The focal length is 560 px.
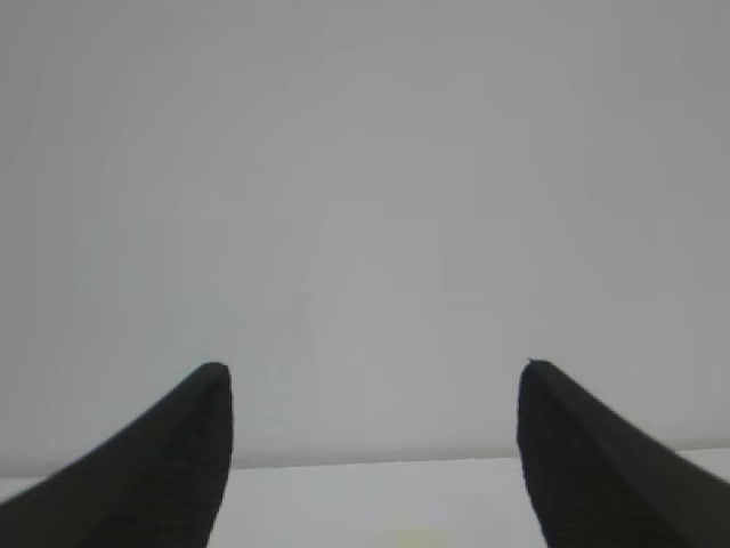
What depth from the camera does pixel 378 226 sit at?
602 mm

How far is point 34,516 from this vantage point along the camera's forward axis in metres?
0.067

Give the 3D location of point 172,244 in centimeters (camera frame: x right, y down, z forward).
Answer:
(-20.2, -1.1, 59.1)

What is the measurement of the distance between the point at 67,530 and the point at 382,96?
536 millimetres

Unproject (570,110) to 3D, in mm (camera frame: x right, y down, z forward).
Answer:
(211, -148, 578)

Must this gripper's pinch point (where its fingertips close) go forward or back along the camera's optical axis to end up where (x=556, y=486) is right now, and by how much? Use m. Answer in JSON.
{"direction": "back", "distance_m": 0.021}

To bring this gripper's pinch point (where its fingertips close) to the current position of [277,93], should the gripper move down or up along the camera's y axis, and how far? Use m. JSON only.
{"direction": "up", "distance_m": 0.192}

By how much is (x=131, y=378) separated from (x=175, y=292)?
11.5 cm

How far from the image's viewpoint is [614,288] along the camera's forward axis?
64.1 cm

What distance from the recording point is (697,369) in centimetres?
67.6

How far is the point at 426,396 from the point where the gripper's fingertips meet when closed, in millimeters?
574

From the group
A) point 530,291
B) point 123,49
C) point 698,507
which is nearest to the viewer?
point 698,507

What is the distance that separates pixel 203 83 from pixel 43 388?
380mm

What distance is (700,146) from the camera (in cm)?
59.8

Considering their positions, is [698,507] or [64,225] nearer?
[698,507]

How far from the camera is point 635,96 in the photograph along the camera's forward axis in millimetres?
578

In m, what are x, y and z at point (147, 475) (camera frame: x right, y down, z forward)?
(-0.031, 0.031, 0.080)

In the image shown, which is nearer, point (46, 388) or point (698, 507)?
point (698, 507)

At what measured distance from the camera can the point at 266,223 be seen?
59.3 centimetres

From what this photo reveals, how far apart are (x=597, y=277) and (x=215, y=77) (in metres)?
0.461

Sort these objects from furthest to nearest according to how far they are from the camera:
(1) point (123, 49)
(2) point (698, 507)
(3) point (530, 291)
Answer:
1. (3) point (530, 291)
2. (1) point (123, 49)
3. (2) point (698, 507)

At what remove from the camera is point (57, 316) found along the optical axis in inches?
23.78

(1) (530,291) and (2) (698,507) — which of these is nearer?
(2) (698,507)

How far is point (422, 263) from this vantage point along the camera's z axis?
2.032 ft

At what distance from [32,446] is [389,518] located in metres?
0.414

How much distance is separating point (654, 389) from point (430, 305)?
297 millimetres

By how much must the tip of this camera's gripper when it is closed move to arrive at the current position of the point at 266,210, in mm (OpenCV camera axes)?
(-106, -79, 468)
